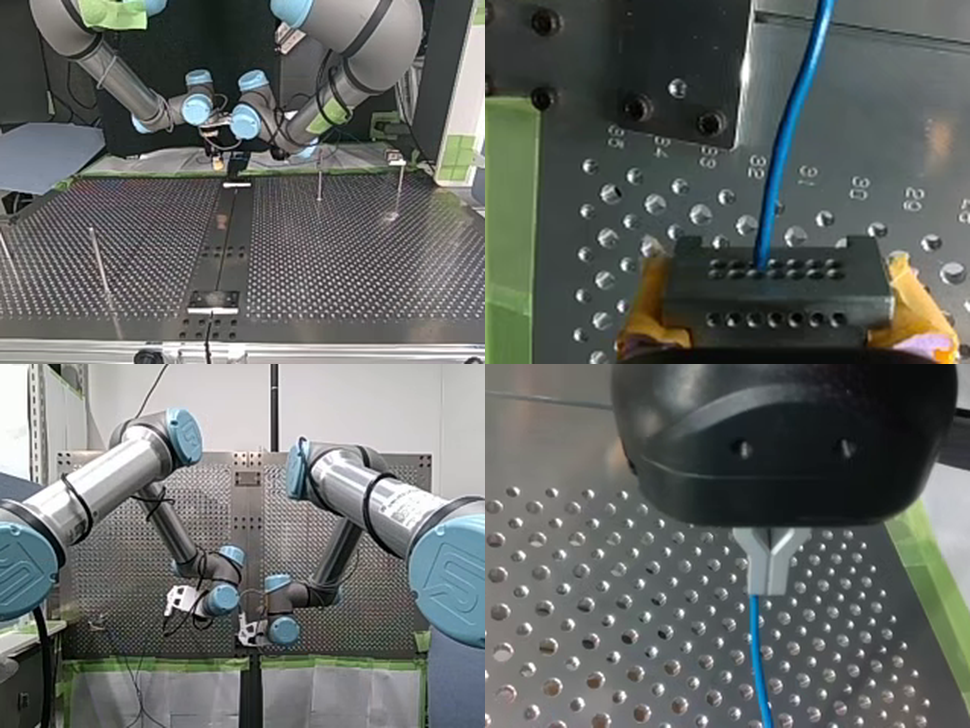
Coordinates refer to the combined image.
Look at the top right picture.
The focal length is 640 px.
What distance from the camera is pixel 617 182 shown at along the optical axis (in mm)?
267

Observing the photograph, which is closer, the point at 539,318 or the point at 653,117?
the point at 653,117

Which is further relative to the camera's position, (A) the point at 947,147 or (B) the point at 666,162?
(B) the point at 666,162

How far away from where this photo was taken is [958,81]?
0.215 meters

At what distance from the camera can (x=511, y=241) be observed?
293 millimetres

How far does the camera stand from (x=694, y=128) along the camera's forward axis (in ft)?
0.802

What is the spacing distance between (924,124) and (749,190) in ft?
0.231

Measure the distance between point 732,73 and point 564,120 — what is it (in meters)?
0.077

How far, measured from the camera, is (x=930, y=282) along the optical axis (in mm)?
237

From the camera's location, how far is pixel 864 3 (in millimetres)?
218

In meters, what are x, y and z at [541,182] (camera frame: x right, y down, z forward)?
(-0.079, 0.000, 0.279)

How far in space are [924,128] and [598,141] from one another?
129 mm

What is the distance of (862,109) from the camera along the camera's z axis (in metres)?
0.228

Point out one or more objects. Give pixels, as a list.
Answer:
- cable (794,109)

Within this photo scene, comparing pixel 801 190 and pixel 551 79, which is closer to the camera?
pixel 801 190

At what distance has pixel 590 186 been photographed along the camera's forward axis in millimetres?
272

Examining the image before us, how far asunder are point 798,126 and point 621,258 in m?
0.098

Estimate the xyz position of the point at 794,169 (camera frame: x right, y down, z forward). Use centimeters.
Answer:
(2.5, -0.5, 24.2)
